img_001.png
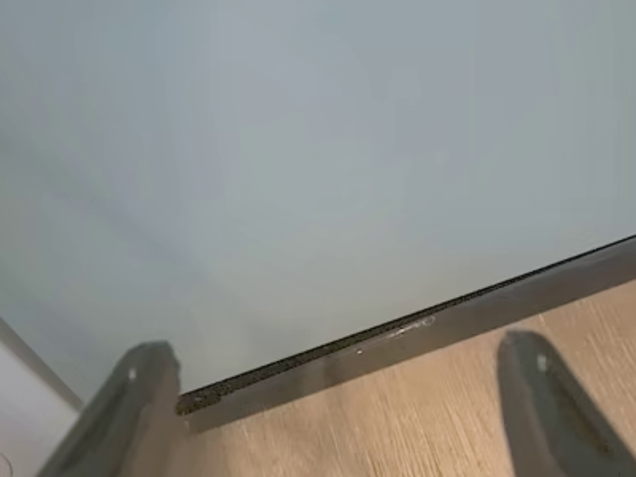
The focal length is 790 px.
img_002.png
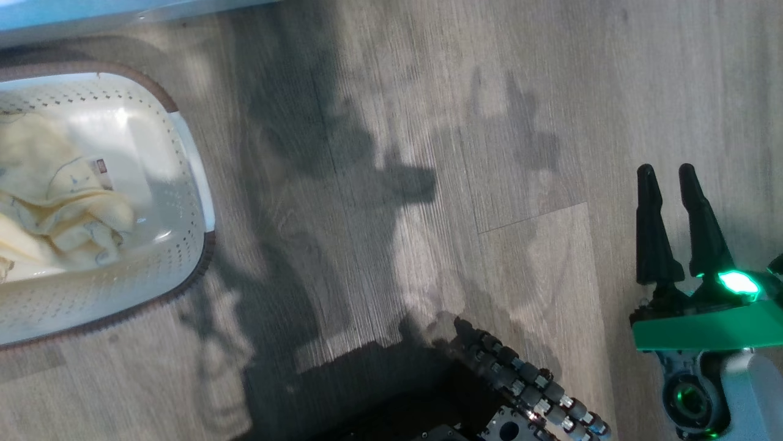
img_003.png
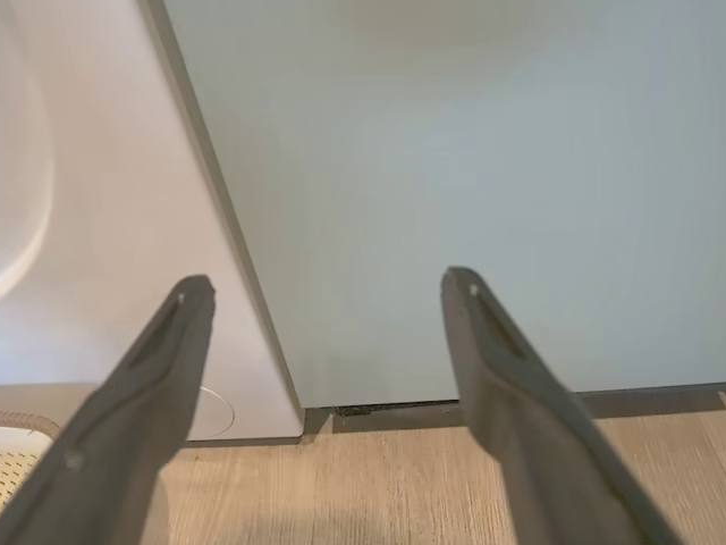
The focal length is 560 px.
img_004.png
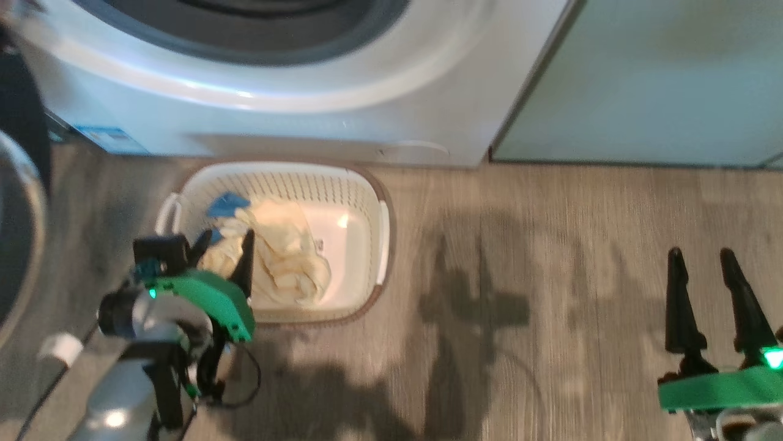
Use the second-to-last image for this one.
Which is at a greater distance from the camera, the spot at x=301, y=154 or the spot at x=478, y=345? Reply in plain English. The spot at x=301, y=154 is more distant.
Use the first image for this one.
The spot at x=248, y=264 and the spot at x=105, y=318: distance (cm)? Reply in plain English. Looks like 7.7 cm.
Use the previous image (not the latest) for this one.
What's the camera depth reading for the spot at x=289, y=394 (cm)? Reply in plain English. 50.5 cm or so.
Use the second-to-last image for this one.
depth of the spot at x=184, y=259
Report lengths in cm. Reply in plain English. Its depth is about 37.6 cm.
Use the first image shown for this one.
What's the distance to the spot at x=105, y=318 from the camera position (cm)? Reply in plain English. 39.7 cm from the camera.
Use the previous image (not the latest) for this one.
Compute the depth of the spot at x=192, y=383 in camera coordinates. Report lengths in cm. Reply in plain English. Roughly 9.0 cm.
